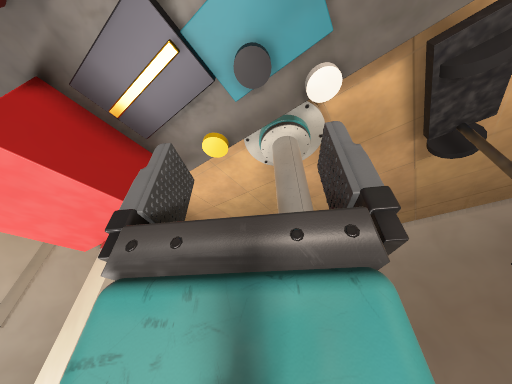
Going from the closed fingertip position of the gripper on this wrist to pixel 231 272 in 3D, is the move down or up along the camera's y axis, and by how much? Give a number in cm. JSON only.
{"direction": "down", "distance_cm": 5.2}

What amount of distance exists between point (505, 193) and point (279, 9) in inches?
117.93

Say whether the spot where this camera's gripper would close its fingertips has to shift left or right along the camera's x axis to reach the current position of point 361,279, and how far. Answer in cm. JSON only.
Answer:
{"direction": "right", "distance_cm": 3.4}

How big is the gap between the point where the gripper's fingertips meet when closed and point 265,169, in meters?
1.446

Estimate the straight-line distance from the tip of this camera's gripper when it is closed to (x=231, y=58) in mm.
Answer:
205

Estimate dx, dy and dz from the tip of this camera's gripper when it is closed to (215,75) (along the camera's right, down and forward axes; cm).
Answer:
(-5.5, -14.6, 14.4)

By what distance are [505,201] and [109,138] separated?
3308 mm

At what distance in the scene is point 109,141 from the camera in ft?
1.092

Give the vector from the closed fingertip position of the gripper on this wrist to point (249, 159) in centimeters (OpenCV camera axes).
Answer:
(-4.7, -23.2, 134.2)

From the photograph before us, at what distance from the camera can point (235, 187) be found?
1.755 metres

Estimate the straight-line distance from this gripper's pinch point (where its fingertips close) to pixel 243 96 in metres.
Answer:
0.213

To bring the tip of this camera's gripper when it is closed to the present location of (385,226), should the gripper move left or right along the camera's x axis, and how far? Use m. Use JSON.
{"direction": "right", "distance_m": 0.051}

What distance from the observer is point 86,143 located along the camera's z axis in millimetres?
301

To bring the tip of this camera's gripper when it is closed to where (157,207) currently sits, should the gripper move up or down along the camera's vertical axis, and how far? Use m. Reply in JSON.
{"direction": "down", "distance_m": 0.033}

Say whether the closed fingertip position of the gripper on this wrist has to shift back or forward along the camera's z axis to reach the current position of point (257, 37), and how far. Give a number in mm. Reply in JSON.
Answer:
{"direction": "forward", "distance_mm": 109}

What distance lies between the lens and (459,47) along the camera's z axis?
0.766m

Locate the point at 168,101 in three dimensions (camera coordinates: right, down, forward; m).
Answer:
(-0.138, -0.143, 0.293)

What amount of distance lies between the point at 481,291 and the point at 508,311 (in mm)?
183

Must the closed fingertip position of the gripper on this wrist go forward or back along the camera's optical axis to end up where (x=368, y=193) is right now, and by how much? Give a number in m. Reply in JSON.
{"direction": "back", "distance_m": 0.055}

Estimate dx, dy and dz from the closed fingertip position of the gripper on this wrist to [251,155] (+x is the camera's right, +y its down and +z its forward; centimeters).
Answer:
(-3.0, -25.7, 130.9)
